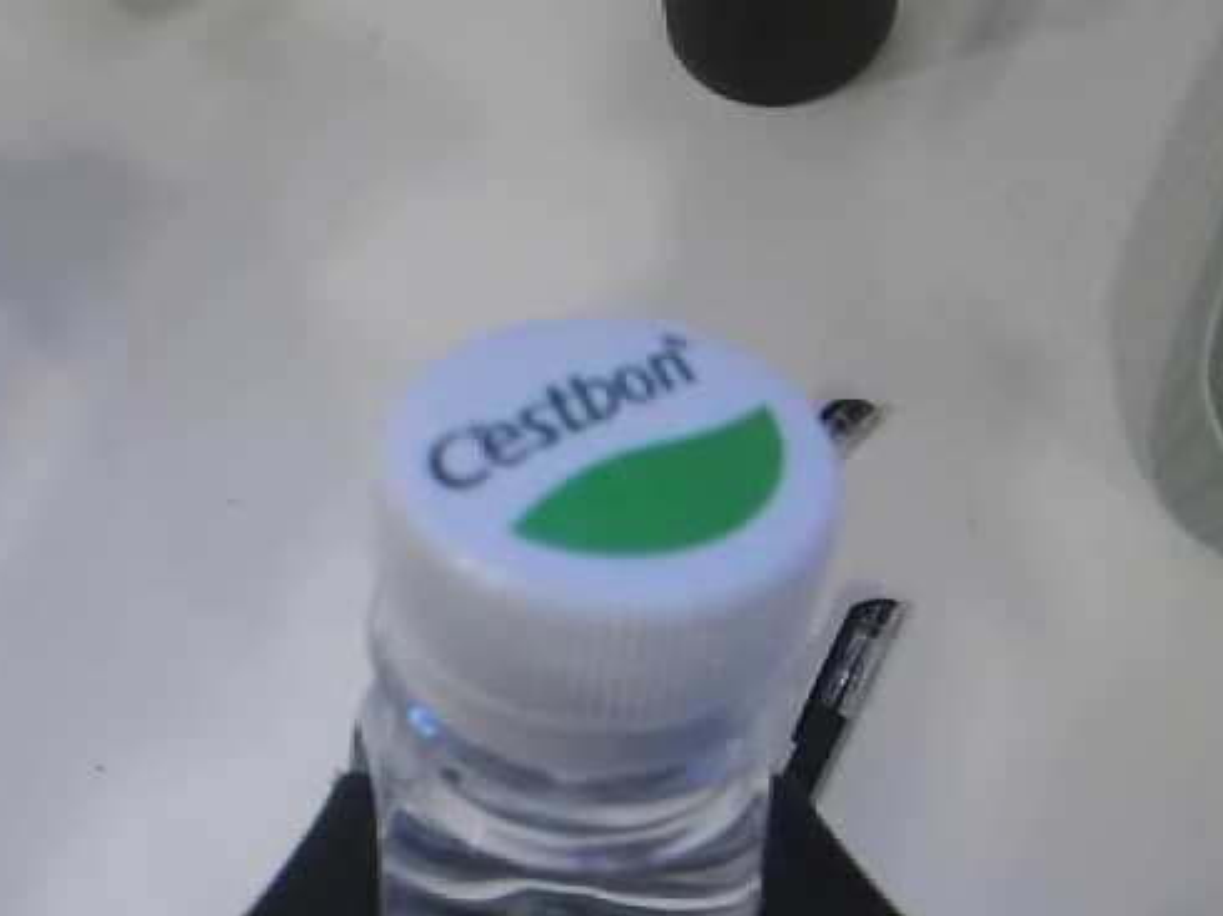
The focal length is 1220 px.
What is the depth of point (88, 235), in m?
0.463
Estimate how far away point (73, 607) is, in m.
0.431
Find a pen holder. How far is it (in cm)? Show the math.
Pixel: (779, 46)
Opposite edges: (675, 54), (879, 54)
Span in pixels = 879 - 675 = 204 px
Actual span ≈ 6.9 cm
Depth = focal length · actual span / span in pixels = 1220 · 6.9 / 204 = 41.3 cm
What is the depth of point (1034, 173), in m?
0.402
